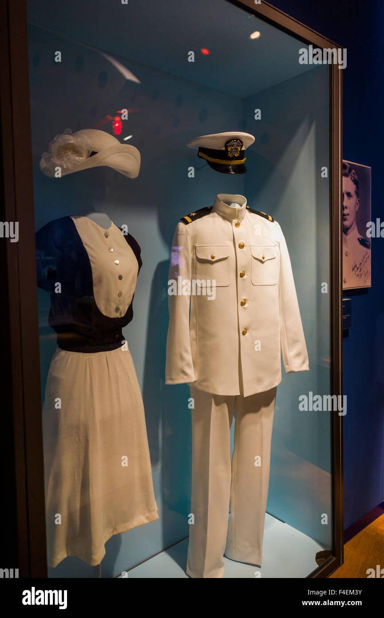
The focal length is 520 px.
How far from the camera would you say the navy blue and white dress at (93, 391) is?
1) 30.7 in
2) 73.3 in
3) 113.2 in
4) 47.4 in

2)

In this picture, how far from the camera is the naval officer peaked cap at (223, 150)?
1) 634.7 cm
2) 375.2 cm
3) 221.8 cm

3)

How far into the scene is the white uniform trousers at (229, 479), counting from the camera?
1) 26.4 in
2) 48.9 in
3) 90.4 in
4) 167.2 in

3)

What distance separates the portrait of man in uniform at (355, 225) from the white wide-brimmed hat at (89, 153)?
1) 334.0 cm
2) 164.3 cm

2)

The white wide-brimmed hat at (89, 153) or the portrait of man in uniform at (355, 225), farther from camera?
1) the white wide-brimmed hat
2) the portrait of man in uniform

2)

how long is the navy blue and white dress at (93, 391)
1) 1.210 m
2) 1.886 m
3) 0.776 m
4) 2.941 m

1)

